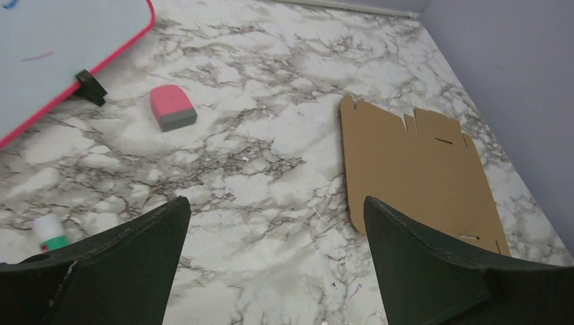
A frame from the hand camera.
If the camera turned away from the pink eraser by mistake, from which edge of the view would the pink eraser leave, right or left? left
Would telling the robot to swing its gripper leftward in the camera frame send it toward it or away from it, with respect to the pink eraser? toward it
